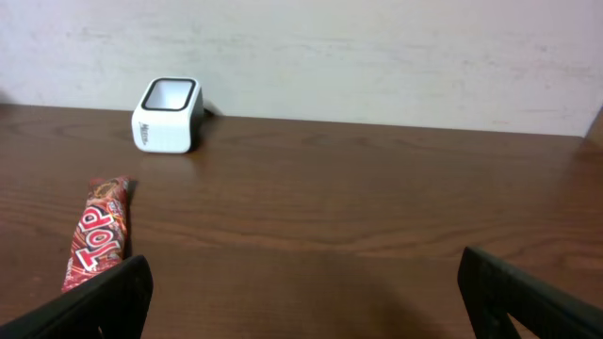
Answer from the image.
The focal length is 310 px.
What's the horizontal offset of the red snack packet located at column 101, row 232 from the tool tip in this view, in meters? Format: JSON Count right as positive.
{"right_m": -0.198}

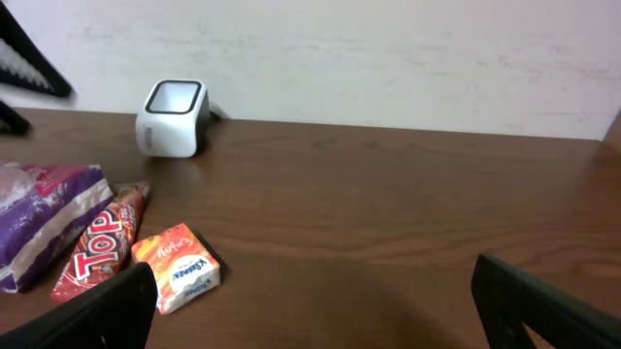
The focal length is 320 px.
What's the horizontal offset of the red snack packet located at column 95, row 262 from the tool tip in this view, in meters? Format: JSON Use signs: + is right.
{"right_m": -0.187}

